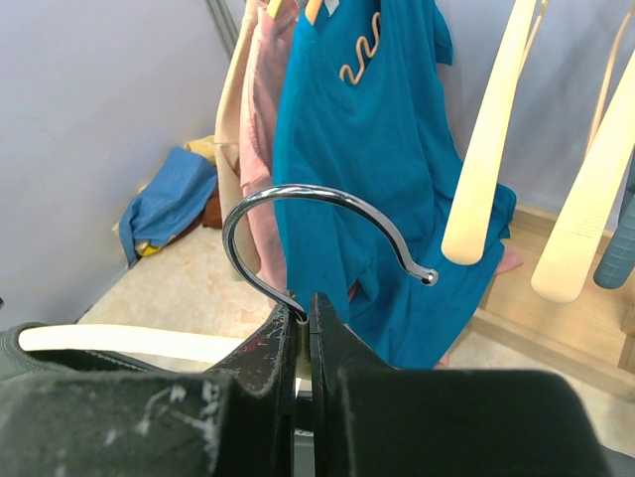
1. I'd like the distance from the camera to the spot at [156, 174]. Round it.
Around 89 cm
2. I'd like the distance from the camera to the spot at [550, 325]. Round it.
Around 59 cm
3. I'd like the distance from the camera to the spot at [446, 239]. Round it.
Around 26 cm
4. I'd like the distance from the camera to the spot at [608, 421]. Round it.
Around 51 cm
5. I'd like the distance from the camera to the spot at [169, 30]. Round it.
Around 80 cm
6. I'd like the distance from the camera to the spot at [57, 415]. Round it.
Around 3 cm
